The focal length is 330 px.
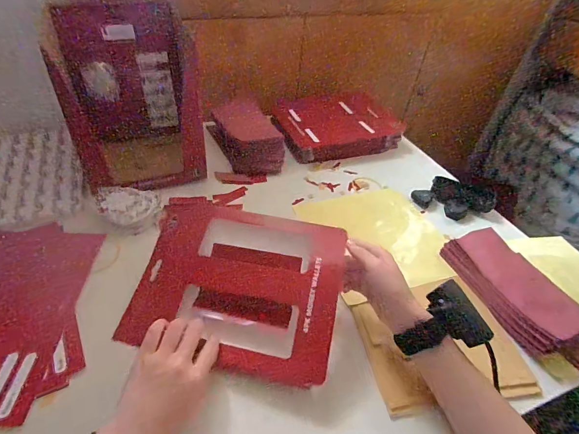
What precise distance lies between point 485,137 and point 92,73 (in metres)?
1.376

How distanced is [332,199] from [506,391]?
1.245ft

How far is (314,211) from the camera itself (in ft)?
1.995

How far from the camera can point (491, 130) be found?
134.1 cm

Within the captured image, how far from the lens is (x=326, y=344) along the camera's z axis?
1.216 ft

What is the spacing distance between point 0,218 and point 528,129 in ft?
5.097

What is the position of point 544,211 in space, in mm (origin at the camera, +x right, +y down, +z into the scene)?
(962, -21, 1302)

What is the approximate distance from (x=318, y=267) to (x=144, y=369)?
21.6 centimetres

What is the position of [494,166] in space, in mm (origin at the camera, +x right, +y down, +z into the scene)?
(814, -203, 1360)

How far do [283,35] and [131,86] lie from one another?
34.1cm

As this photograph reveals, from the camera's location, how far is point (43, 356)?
1.192 feet

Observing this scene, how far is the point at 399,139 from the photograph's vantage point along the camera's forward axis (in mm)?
805

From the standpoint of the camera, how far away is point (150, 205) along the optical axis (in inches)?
20.59

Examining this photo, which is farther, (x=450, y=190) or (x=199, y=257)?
(x=450, y=190)

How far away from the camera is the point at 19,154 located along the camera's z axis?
0.597 m

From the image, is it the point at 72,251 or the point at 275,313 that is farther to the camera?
the point at 72,251

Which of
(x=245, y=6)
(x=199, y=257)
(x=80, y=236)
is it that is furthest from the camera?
(x=245, y=6)

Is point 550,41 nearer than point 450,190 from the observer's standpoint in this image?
No

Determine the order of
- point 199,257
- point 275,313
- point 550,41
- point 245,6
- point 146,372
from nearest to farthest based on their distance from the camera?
point 146,372, point 275,313, point 199,257, point 245,6, point 550,41

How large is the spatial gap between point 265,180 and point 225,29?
0.337 meters

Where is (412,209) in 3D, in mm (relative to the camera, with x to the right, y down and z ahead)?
(232, -14, 637)

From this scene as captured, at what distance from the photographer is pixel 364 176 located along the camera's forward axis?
2.266 feet

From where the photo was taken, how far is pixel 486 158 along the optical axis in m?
1.372
